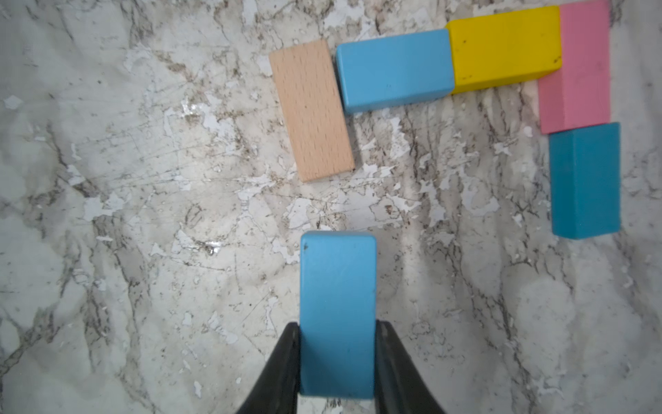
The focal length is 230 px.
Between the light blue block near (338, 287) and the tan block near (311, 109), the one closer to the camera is the light blue block.
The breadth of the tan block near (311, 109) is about 29 mm.
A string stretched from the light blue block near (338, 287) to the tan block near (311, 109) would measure 78 mm.
